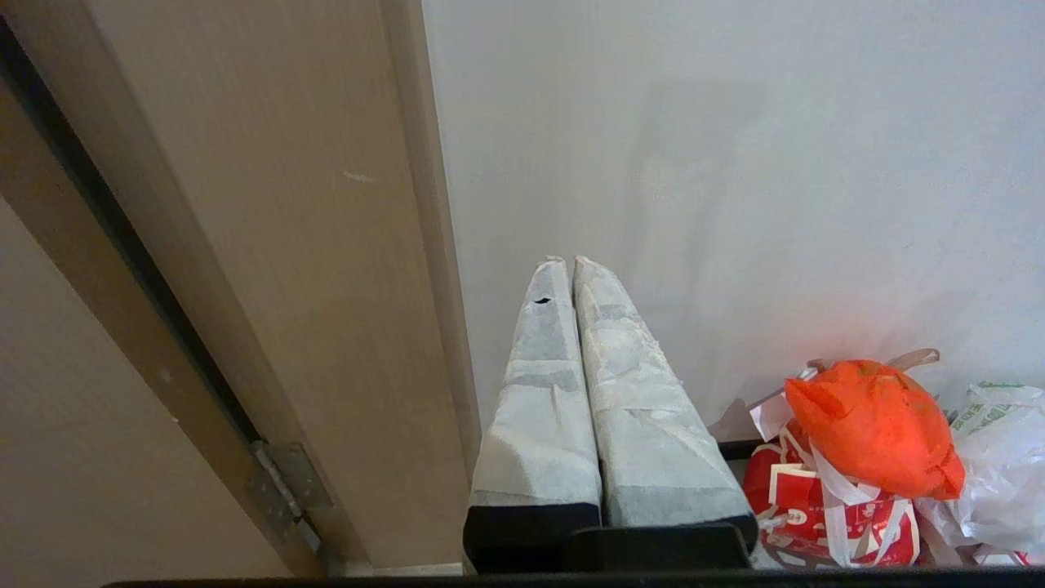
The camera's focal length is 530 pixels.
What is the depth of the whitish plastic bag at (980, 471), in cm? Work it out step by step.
Real size ≈ 23.3 cm
Edge pixels: (980, 386), (980, 542)
Apparent size = 542 - 386 = 156 px
Depth = focal length · real size / apparent size = 530 · 23.3 / 156 = 79.2 cm
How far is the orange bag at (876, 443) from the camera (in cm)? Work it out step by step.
Real size ≈ 19.0 cm
Edge pixels: (859, 360), (887, 491)
Apparent size = √((887 - 859)² + (491 - 360)²) = 134 px
Depth = focal length · real size / apparent size = 530 · 19.0 / 134 = 75.1 cm
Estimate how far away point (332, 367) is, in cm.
53.8
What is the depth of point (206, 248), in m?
0.45
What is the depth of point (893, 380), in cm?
74.7
